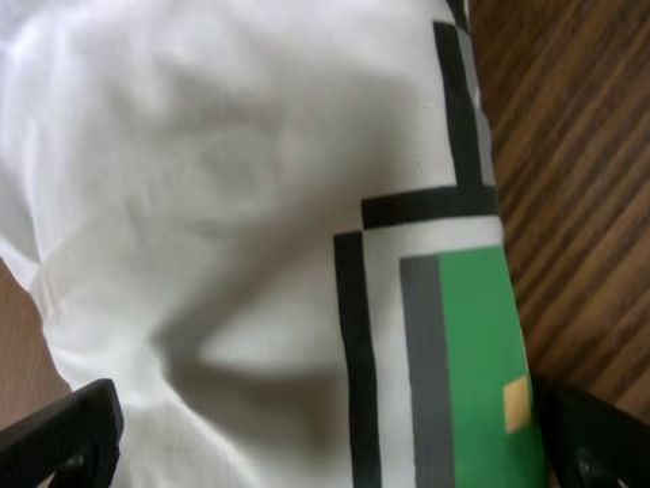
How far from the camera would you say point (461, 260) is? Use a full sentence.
The camera sees point (461, 260) at a depth of 3.4 inches.
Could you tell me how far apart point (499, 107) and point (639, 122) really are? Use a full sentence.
distance from point (499, 107) to point (639, 122) is roughly 1.1 inches
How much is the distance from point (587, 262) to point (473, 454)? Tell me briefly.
Straight-line distance, point (587, 262) to point (473, 454): 1.9 inches.
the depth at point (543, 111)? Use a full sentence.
Point (543, 111) is at a depth of 3.7 inches.
